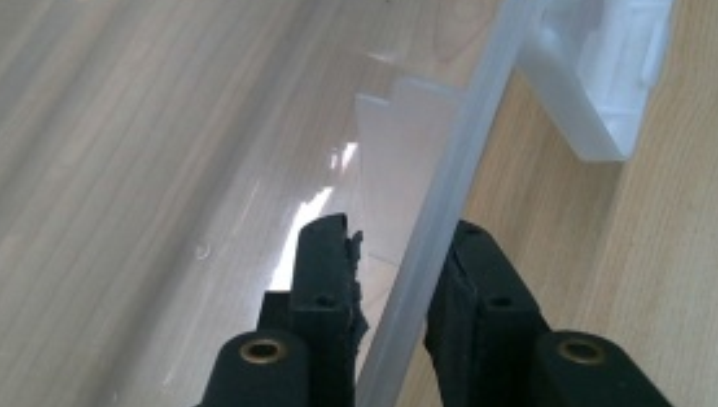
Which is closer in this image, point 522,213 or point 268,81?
point 522,213

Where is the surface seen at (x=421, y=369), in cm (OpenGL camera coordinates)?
(1.9, -5.1, -17.1)

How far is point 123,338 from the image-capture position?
179mm

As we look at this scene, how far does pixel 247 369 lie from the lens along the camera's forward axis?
0.07m

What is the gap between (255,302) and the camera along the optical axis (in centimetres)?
18.3

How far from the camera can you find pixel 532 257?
184 mm

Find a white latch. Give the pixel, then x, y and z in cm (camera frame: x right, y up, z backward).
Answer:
(613, 37), at (6.7, 4.4, -15.4)

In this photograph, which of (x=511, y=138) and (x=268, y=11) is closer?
(x=511, y=138)

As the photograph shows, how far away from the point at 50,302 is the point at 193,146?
0.07 meters

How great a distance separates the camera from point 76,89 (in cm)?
21.6

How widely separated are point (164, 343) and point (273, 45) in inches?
4.67

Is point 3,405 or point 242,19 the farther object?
point 242,19

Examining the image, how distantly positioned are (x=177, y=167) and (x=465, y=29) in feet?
0.39

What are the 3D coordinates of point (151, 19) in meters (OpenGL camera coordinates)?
(-0.084, 0.074, -0.227)

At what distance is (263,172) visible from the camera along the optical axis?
0.20m

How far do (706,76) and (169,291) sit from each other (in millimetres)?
203

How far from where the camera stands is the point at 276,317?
8.3 cm

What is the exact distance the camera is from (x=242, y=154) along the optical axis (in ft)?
0.67
